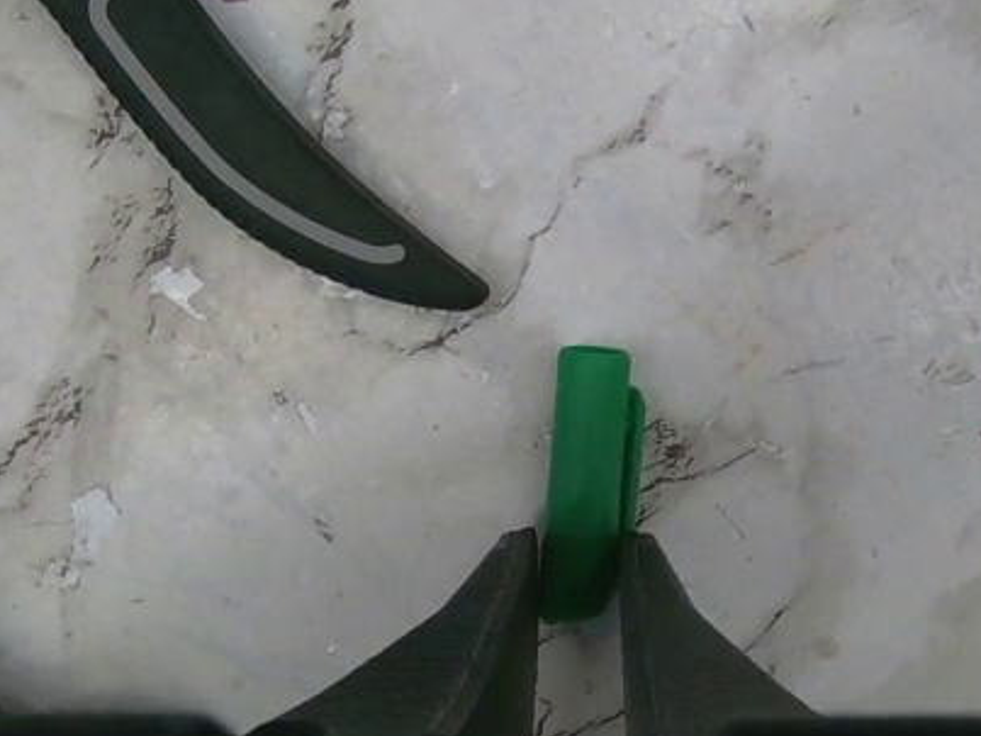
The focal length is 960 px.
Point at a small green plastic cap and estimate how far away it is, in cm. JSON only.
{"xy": [597, 432], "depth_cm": 14.0}
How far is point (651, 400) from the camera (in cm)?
15.1
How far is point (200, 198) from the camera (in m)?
0.144
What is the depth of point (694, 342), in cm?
14.9
